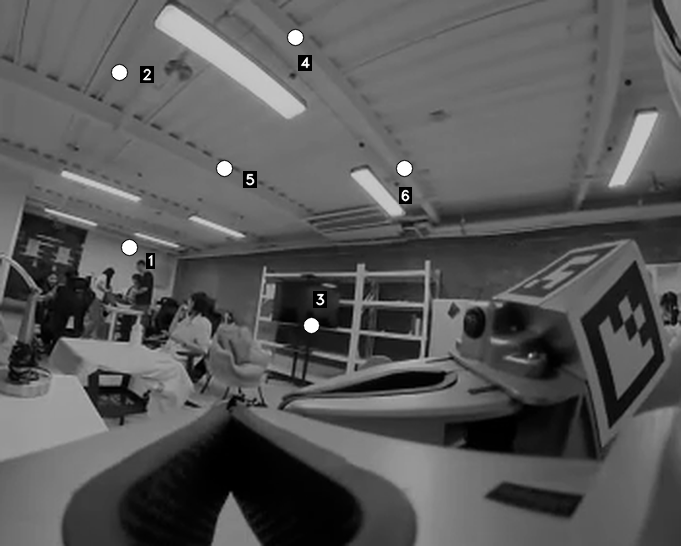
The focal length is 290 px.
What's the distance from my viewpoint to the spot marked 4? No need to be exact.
1.6 m
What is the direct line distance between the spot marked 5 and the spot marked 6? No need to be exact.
2.1 m
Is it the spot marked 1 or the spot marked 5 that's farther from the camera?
the spot marked 1
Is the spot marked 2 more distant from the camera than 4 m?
no
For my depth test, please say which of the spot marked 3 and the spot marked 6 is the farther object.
the spot marked 3
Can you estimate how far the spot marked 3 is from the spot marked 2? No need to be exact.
4.2 m
